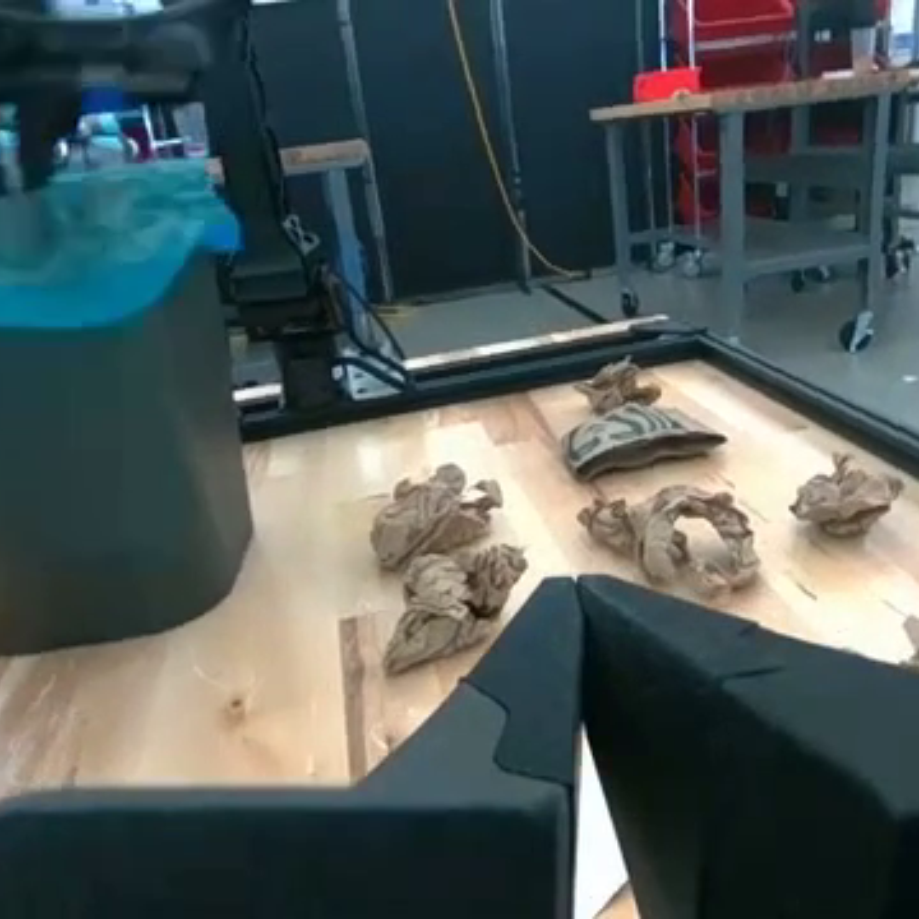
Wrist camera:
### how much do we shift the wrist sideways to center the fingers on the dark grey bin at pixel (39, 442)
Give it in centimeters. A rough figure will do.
left 21 cm

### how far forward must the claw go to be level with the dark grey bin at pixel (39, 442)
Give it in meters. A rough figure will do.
0.25 m

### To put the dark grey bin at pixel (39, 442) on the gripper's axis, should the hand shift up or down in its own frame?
down

